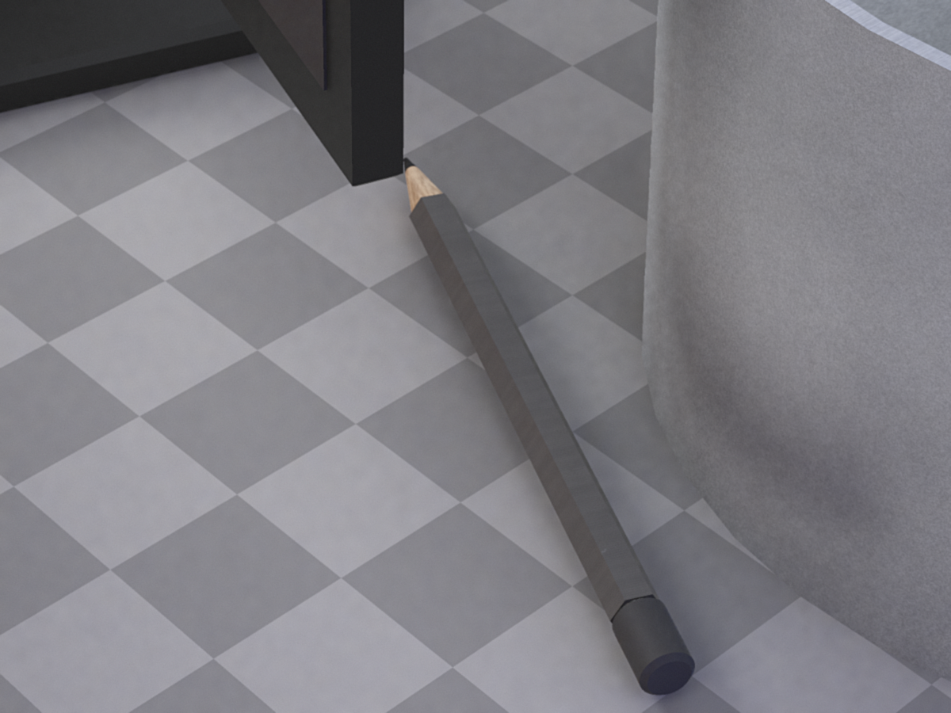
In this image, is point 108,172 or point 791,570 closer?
point 791,570

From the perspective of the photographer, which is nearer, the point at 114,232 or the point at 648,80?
the point at 114,232

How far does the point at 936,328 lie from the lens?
0.39 meters

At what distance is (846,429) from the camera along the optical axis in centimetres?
41.4

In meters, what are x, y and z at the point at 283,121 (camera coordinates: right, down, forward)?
(-0.040, -0.049, 0.546)

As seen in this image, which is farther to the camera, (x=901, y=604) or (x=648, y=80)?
(x=648, y=80)

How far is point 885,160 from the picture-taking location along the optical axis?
37.8 cm

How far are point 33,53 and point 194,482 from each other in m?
0.13

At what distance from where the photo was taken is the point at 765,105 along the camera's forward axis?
39.7cm

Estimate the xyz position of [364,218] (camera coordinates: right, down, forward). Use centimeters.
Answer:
(-2.2, -2.7, 52.2)

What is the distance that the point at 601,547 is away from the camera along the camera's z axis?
43.9cm

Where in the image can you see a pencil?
(551, 446)

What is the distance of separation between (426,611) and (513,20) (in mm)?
181

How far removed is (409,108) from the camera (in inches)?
21.69

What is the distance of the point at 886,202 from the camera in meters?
0.38

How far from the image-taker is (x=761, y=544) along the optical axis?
44.8 cm

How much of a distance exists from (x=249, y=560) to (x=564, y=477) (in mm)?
56

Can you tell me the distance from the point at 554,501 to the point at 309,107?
0.325 feet
